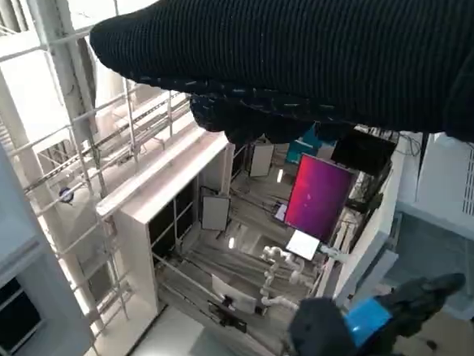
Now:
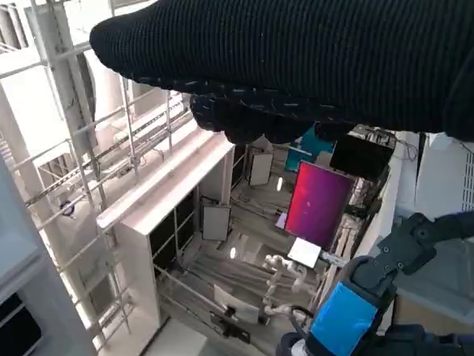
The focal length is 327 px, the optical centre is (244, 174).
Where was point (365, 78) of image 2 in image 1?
on the gripper
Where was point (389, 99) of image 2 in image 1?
on the gripper
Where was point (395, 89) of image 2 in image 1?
on the gripper
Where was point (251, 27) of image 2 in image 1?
moved
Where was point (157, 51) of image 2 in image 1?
on the gripper
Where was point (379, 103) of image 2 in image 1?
on the gripper
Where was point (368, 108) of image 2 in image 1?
on the gripper
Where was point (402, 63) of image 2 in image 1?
on the gripper
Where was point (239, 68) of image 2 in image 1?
on the gripper
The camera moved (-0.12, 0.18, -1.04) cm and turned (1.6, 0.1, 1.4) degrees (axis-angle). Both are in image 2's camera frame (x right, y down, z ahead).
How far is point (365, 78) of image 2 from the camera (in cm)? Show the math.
Same point in image 1: it moves with the camera, so can't triangulate
Depth by eye ≈ 6.2 cm
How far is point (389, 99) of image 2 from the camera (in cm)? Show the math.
Same point in image 1: it moves with the camera, so can't triangulate
Depth by eye ≈ 6.1 cm
